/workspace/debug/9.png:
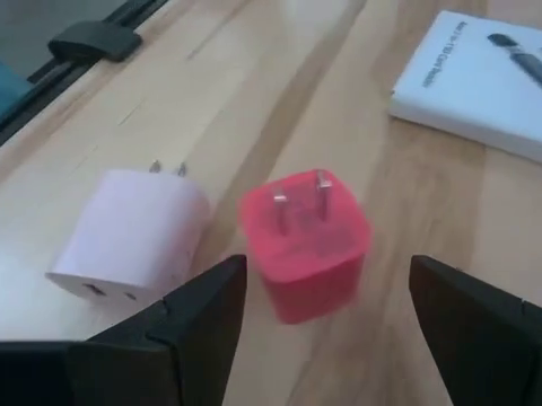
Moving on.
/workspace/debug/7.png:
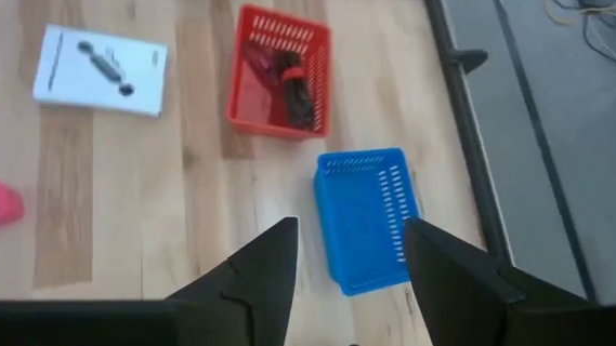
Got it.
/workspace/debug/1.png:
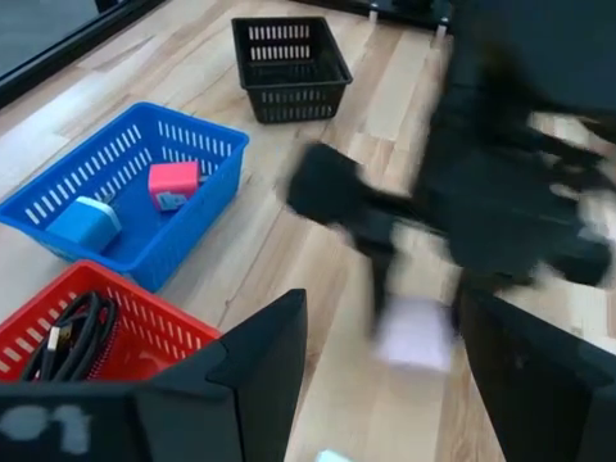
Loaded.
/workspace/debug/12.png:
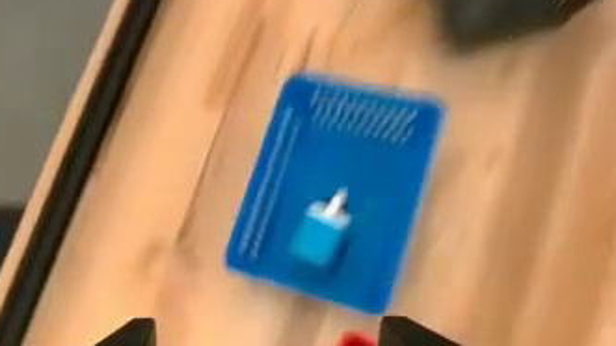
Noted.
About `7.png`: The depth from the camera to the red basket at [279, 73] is 44.0 centimetres.
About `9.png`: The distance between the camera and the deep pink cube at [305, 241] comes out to 10.5 centimetres.
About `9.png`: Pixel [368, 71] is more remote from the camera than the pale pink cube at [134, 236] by 8.3 centimetres.
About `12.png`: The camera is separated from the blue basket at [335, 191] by 47.8 centimetres.
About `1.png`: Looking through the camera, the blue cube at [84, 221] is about 32.6 centimetres away.
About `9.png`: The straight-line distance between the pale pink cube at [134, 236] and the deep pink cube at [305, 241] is 5.8 centimetres.
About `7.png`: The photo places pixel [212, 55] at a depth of 44.5 centimetres.
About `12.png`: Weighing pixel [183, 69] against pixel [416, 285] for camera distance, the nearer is pixel [416, 285].
